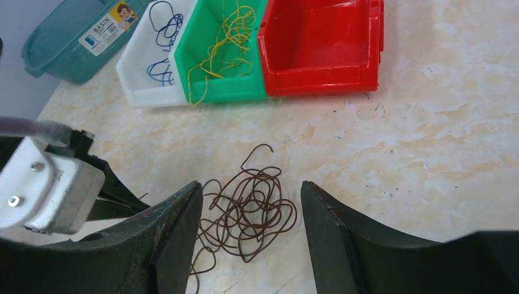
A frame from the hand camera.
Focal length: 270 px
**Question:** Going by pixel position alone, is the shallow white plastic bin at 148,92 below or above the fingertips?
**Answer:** above

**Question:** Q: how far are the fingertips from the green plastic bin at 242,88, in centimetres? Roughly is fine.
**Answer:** 20

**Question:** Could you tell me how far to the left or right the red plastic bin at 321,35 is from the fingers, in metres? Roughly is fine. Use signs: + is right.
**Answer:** 0.09

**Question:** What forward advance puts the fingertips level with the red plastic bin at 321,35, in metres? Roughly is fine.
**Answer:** 0.27

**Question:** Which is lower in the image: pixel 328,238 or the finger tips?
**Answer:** pixel 328,238

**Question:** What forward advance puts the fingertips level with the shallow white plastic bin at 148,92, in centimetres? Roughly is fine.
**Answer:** 24

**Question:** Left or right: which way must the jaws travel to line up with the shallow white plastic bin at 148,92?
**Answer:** left

